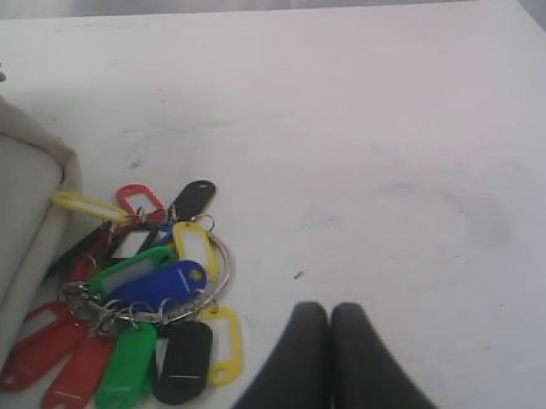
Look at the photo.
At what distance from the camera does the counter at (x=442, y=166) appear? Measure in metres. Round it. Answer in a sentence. The counter at (x=442, y=166) has a depth from the camera of 0.45 metres.
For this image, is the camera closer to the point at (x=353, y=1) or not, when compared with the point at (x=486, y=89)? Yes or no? no
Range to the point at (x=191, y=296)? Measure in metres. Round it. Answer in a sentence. The point at (x=191, y=296) lies at roughly 0.35 metres from the camera.
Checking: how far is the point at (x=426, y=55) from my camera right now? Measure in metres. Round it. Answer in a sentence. The picture puts the point at (x=426, y=55) at a depth of 0.61 metres.
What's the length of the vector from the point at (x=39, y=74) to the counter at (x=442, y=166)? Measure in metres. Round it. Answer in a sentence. In the real scene, the point at (x=39, y=74) and the counter at (x=442, y=166) are separated by 0.42 metres, point to point.
